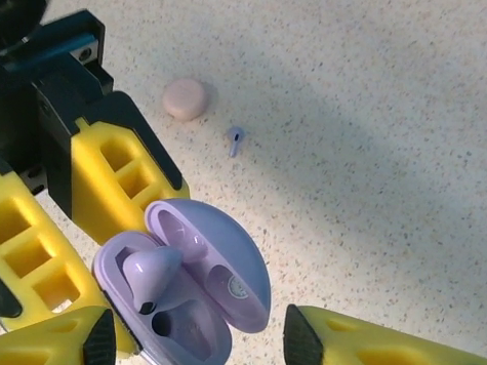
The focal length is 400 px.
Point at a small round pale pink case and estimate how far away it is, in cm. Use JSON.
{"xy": [185, 97], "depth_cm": 42.6}
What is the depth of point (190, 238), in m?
0.115
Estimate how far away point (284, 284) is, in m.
0.353
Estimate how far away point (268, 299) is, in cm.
10.9
